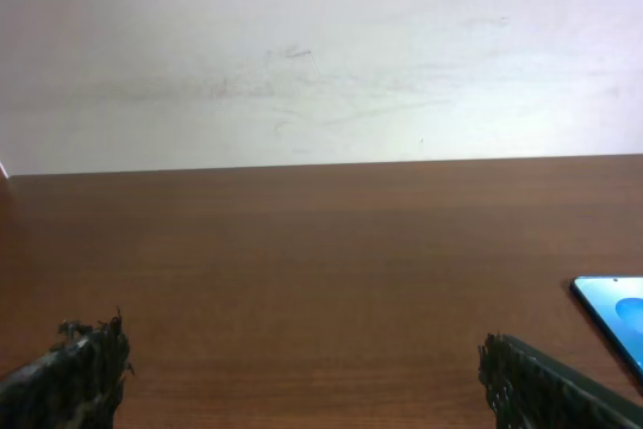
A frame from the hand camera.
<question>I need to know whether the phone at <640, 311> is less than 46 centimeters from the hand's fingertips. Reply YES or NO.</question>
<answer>YES</answer>
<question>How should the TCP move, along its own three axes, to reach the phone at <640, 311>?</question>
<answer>right: 27.0 centimeters, down: 13.7 centimeters, forward: 17.8 centimeters</answer>
